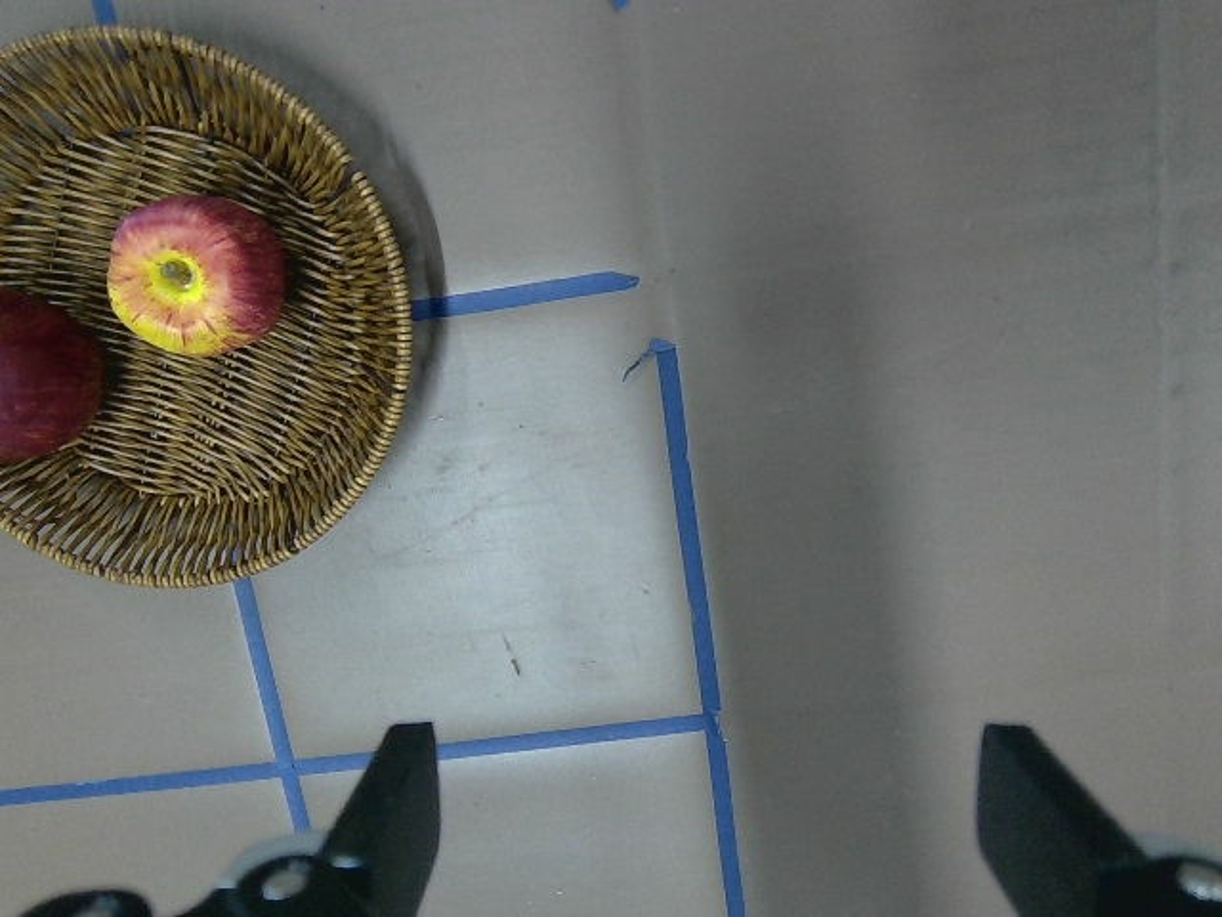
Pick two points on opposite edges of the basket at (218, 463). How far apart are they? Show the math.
Physical span ≈ 24.6 cm
Edges: (205, 44), (205, 583)
Span in pixels = 583 − 44 = 539 px
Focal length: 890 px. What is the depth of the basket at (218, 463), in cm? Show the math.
Depth = focal length × physical span / span in pixels = 890 × 24.6 / 539 = 40.6 cm
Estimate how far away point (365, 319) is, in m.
0.43
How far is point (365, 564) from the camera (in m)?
0.47
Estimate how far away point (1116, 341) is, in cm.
42.8
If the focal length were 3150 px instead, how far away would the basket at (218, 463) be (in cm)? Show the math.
Depth = focal length × physical span / span in pixels = 3150 × 24.6 / 539 = 143.8 cm
